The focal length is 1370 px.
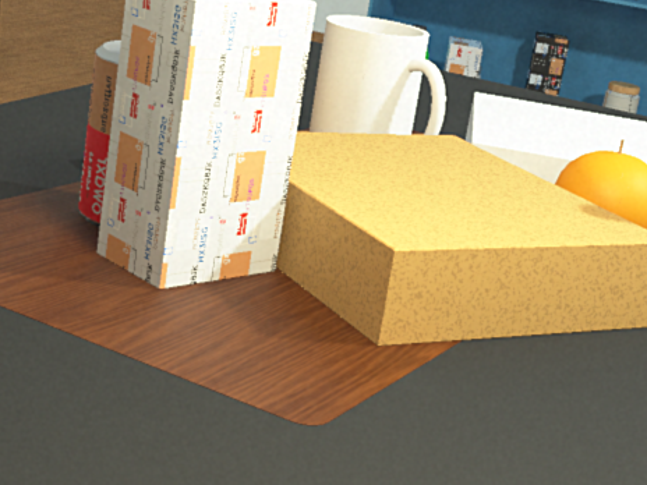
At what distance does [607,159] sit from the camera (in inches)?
36.85

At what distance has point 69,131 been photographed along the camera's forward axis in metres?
1.069

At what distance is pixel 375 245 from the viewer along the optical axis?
0.736 metres

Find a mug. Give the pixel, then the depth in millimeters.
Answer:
(373, 78), 1042 millimeters

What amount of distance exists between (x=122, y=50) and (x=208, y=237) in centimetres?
11.6

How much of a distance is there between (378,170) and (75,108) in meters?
0.370

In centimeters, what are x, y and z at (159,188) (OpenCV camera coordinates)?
(-9.0, -3.0, 75.8)

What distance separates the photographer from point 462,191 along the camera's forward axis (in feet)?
2.810

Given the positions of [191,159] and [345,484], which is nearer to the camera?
[345,484]

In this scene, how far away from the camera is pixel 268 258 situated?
819 mm

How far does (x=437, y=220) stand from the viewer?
2.573 ft

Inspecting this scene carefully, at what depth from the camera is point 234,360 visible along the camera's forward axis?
69.0cm

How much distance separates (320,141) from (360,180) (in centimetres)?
9.1

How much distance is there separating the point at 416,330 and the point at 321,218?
0.090 m

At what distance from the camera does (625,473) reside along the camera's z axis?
2.084 feet

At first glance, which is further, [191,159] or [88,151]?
[88,151]

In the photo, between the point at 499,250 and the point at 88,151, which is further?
the point at 88,151

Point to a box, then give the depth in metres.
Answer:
[458, 244], 0.746 metres

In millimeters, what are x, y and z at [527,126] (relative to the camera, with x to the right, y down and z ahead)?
(164, -93, 1097)
